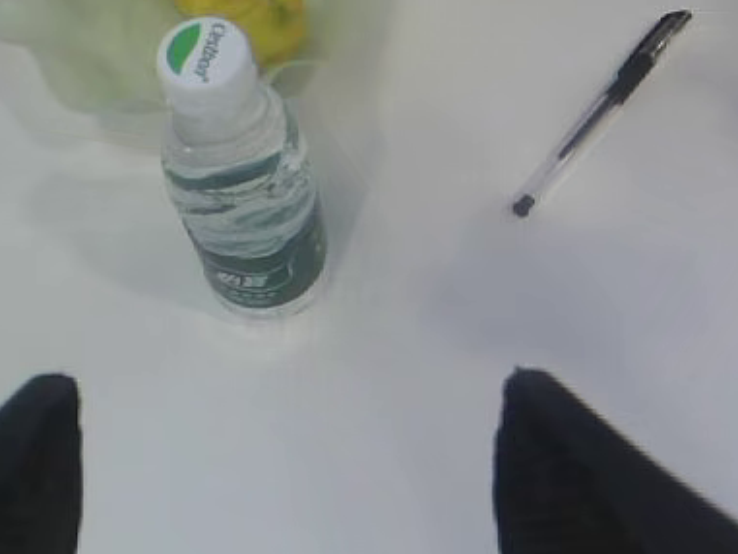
1. Advance the TCP 10 cm along its approach direction: would it remain short of the bottle?
Yes.
2. Do I correct left or right to get aligned with the bottle?
Left.
